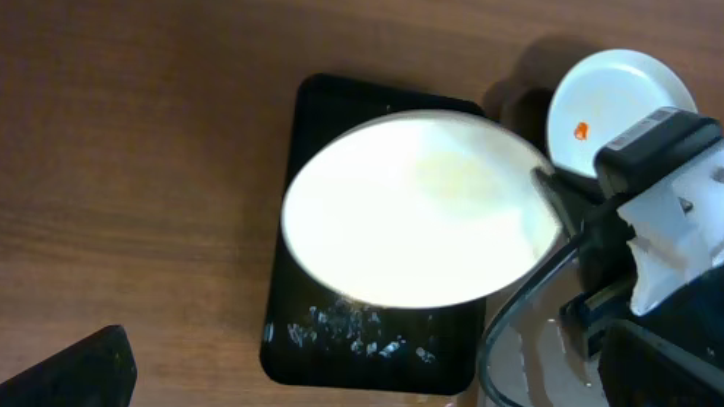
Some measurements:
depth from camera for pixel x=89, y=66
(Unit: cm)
43.6 centimetres.
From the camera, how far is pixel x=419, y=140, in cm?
28.0 centimetres.
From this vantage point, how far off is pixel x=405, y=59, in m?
0.497 metres.
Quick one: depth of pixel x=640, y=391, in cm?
8.2 centimetres.
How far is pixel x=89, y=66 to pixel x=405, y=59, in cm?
30.6 centimetres.
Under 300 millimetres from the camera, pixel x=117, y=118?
No.
